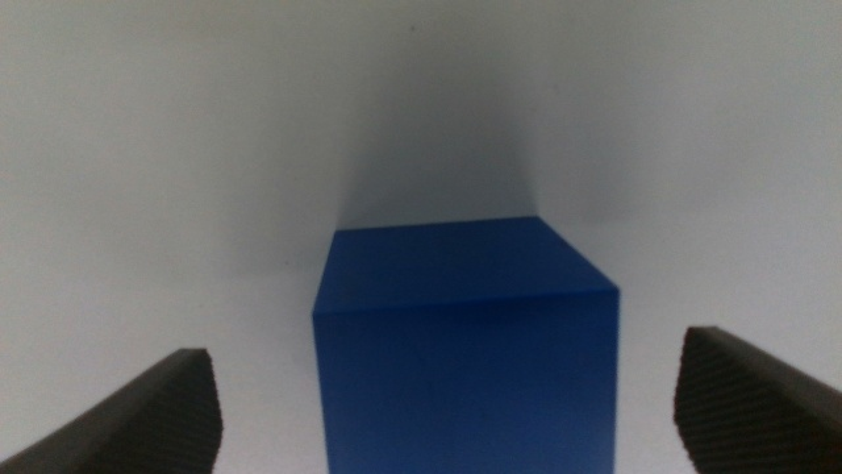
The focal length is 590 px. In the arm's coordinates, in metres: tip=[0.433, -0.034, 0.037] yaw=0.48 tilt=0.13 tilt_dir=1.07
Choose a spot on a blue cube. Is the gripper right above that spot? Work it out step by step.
Blue cube: at (463, 345)
Where the gripper would land: (440, 392)
Error right in the image ≈ 0.003 m
Error up in the image ≈ 0.013 m
Image right, in the arm's axes = (cos(yaw), sin(yaw)) = (cos(0.48), sin(0.48)) = (0.887, 0.462)
Image up, in the arm's axes = (-sin(yaw), cos(yaw)) = (-0.462, 0.887)
Move = error right × image right + error up × image up = 0.003 × (0.887, 0.462) + 0.013 × (-0.462, 0.887) = (-0.003, 0.013) m
New position = tip + move = (0.433, -0.034) + (-0.003, 0.013) = (0.430, -0.021) m
Length of the move = √((-0.003)² + 0.013²) = 0.013 m
Lined up (within 0.02 m)? 0.013 < 0.02, so yes
